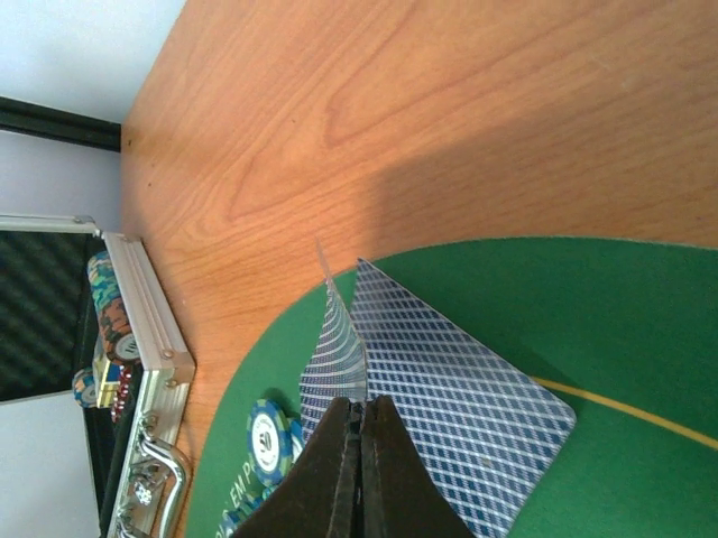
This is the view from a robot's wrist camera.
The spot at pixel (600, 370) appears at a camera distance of 101 mm.
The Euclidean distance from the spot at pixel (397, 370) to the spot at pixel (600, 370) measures 63 mm.
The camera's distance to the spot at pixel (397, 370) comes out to 145 mm.
